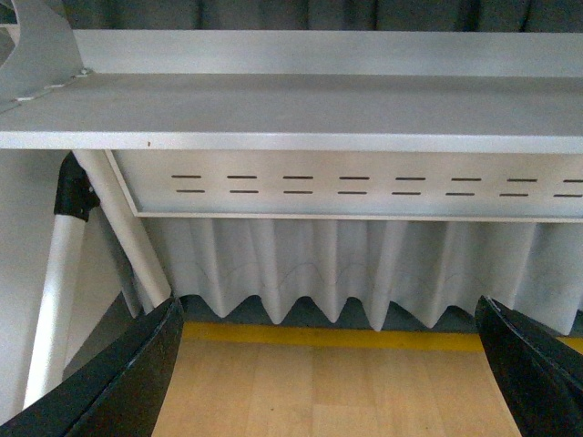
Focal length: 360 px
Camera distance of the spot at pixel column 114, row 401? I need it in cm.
6.9 cm, roughly.

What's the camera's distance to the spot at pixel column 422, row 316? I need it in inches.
The depth is 30.4 in.

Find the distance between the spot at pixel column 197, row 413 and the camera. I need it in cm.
Its depth is about 65.6 cm.

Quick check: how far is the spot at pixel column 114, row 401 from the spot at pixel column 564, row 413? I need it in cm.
About 8.7 cm.

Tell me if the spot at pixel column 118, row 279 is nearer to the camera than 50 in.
yes

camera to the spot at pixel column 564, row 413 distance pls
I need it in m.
0.071 m.

